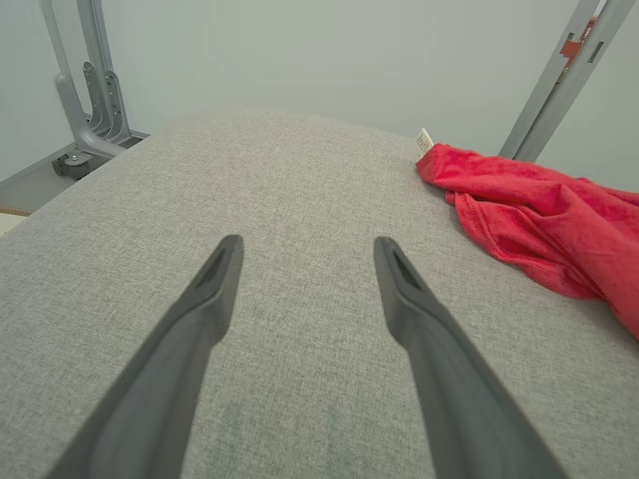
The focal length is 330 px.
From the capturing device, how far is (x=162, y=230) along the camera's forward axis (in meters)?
0.235

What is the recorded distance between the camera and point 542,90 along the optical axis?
0.624 m

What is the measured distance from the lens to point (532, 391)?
0.616 ft

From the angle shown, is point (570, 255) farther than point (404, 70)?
No

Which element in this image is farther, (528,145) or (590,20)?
(528,145)

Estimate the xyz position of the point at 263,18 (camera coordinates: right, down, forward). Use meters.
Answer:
(-0.116, -0.458, 0.647)

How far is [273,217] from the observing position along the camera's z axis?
259mm

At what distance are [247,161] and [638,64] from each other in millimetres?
710

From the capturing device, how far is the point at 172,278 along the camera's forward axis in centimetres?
20.5

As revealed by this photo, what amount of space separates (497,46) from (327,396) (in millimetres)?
687

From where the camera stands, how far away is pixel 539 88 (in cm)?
62.2

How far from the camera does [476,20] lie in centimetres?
57.6

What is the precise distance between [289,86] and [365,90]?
0.566ft

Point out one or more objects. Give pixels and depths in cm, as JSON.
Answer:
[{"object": "garment", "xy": [590, 233], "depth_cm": 22.2}]

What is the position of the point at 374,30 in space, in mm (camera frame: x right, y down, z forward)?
(107, -407, 620)

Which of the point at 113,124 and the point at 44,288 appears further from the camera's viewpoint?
the point at 113,124

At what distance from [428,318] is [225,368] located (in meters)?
0.131

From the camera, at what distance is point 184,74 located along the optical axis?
0.760 metres
